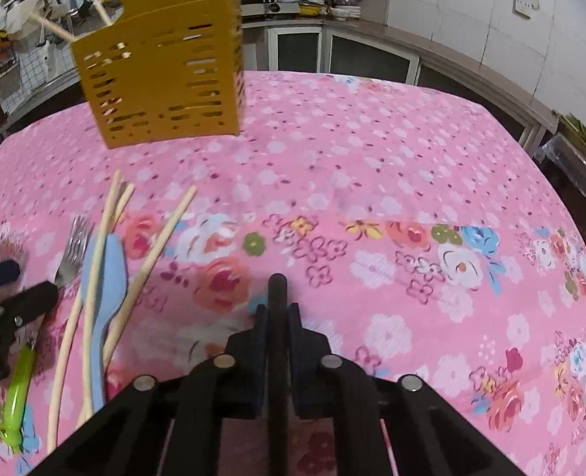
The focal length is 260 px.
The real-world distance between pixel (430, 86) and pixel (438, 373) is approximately 103 centimeters.
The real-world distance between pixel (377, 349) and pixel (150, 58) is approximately 26 centimeters.
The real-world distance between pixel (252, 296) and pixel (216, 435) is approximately 8 centimeters.
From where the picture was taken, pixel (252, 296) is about 13 centimeters away.
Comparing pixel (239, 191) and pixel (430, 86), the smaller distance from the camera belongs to pixel (239, 191).
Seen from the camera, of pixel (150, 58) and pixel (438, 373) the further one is pixel (150, 58).
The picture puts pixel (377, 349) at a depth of 12 centimeters.
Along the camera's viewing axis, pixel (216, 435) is 5 centimeters out.
